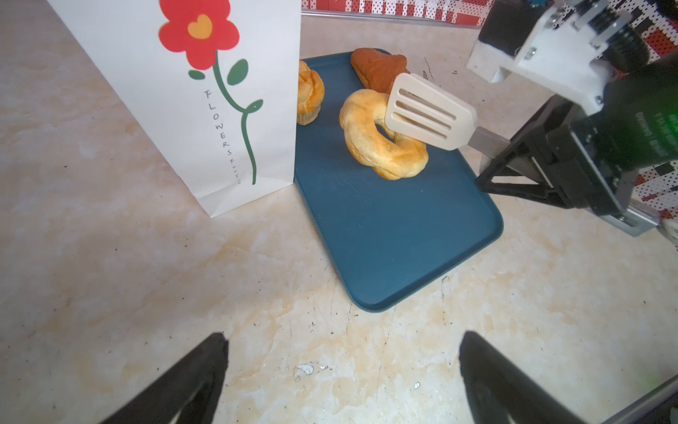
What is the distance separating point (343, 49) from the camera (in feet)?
1.482

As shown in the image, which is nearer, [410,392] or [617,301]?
[410,392]

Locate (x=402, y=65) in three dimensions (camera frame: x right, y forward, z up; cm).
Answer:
(10.4, 39.0, 22.5)

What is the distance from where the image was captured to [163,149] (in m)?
0.178

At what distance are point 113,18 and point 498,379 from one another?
0.650 ft

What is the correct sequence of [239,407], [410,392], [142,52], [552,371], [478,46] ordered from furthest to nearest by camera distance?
[552,371] → [410,392] → [239,407] → [478,46] → [142,52]

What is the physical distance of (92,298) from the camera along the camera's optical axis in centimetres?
24.4

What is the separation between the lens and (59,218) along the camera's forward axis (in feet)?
0.868

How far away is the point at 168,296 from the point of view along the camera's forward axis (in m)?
0.257

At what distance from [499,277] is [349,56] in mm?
419

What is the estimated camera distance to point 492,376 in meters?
0.071

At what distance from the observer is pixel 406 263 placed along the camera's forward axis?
316 millimetres

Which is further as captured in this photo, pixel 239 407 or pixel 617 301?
pixel 617 301

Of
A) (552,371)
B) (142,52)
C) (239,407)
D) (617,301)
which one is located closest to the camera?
(142,52)

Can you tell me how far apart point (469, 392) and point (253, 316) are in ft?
0.760

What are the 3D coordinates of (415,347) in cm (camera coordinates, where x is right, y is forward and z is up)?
(9.1, 28.4, -15.0)

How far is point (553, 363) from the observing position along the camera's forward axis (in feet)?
1.011

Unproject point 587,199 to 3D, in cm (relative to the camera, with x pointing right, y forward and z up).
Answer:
(16.5, 15.6, 0.8)

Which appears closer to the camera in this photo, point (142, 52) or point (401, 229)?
point (142, 52)

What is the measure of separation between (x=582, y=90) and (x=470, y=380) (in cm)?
17.7

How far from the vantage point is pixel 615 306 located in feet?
1.179

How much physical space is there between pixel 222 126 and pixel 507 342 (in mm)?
397

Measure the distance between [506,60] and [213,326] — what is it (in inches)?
13.36
